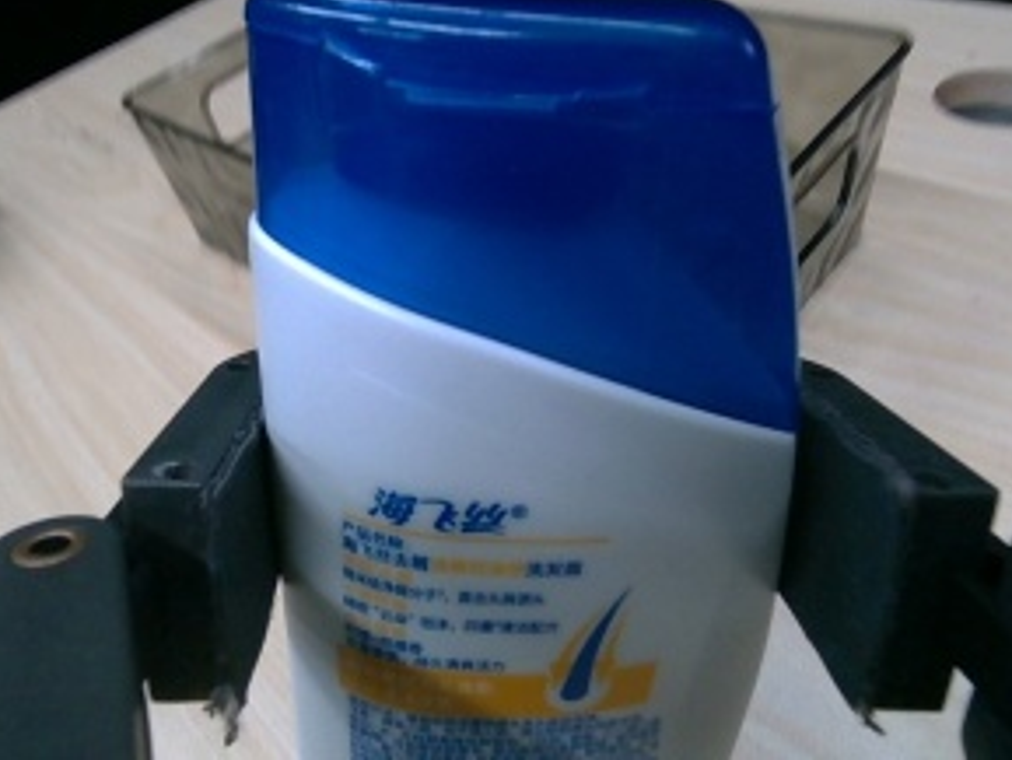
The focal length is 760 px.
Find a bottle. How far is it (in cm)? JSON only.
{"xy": [523, 253], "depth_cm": 6.7}
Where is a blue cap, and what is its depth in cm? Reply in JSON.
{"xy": [520, 159], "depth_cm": 6.4}
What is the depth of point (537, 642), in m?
0.076
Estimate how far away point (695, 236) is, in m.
0.068
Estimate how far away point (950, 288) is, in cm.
26.0
